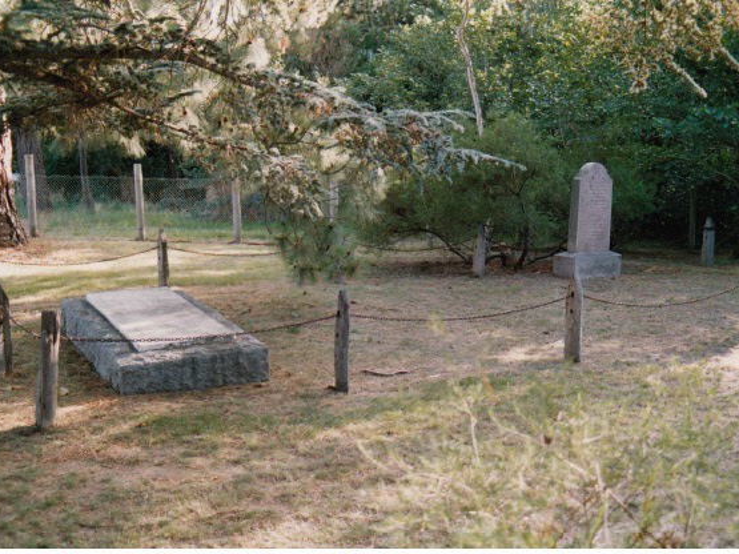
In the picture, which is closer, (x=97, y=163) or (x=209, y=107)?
(x=209, y=107)

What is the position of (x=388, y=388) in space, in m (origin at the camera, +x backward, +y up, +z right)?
(-7.81, -1.03, 0.17)

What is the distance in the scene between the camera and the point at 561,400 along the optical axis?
7.23 metres

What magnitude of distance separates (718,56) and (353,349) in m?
8.94

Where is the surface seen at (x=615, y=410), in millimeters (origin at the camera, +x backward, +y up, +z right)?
(-6932, -1105, 2034)

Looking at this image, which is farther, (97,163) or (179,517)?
(97,163)

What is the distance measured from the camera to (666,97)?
15459mm

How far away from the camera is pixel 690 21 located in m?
6.92

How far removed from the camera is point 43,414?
21.7 ft

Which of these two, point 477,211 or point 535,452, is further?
point 477,211

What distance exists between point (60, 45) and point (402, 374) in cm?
431

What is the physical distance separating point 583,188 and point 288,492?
32.8ft

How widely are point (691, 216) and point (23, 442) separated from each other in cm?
1578

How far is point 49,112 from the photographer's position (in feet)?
30.0

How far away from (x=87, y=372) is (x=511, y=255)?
9177mm

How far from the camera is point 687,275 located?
582 inches

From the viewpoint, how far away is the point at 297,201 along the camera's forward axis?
27.8 feet

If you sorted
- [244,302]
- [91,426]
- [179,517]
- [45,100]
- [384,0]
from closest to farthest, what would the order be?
[179,517], [91,426], [45,100], [244,302], [384,0]

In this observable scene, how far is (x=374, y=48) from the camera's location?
1108 inches

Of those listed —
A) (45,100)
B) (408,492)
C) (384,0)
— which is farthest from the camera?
(384,0)

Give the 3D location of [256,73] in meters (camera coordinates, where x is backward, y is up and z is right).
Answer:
(-7.77, 1.88, -1.05)

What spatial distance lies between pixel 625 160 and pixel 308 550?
13013mm

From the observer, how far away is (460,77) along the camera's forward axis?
21.0m
